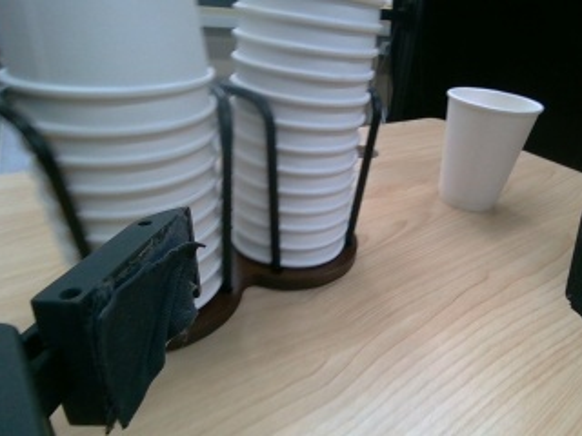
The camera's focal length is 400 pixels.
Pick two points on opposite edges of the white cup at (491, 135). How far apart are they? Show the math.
Real size: about 12.4 cm
Endpoints: (484, 209), (496, 92)
Size in pixels = sqrt((496 - 484)^2 + (209 - 92)^2) = 118 px
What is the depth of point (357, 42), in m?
0.215
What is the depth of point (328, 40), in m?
0.206
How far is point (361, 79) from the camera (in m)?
0.228
